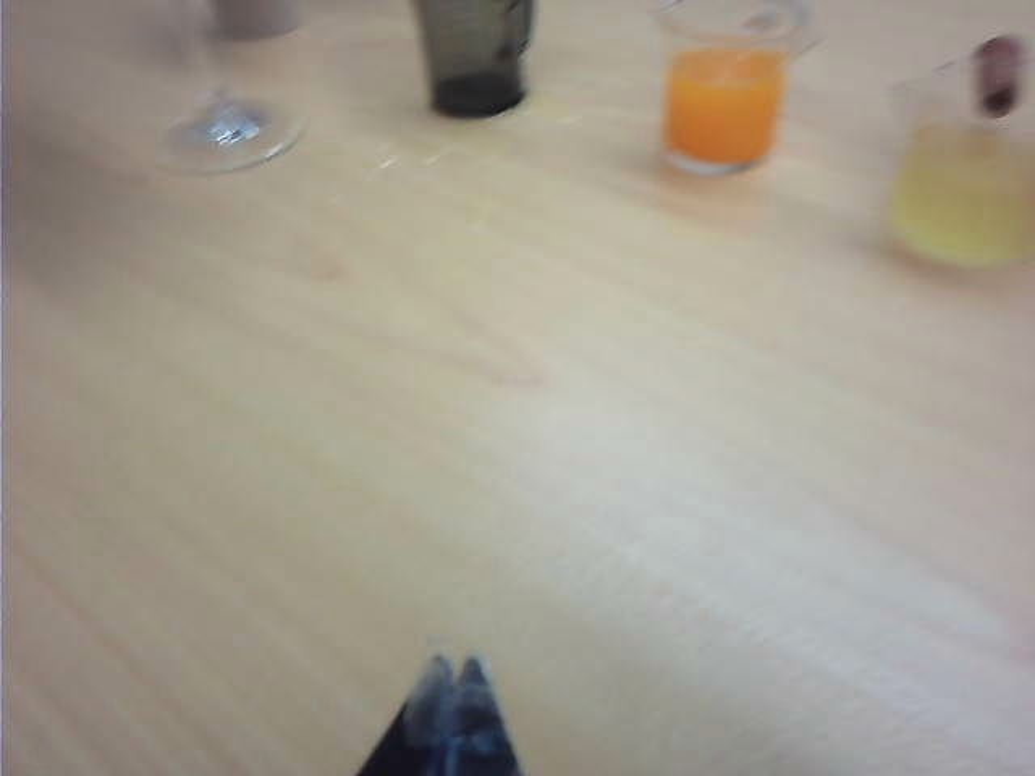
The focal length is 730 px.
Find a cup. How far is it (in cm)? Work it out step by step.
Pixel: (476, 39)
Endpoints: (426, 58), (519, 58)
Span in pixels = 519 − 426 = 93 px
Actual span ≈ 4.7 cm
Distance from the camera = focal length × actual span / span in pixels = 730 × 4.7 / 93 = 36.9 cm
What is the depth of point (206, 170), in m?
0.359
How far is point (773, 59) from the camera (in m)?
0.315
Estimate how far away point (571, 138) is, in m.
0.362
